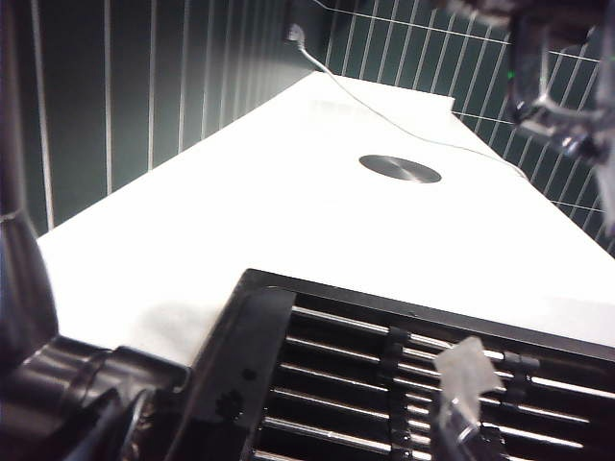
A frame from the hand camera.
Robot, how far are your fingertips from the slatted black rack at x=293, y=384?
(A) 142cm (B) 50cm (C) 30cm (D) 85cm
C
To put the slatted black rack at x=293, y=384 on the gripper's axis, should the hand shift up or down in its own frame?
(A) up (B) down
B
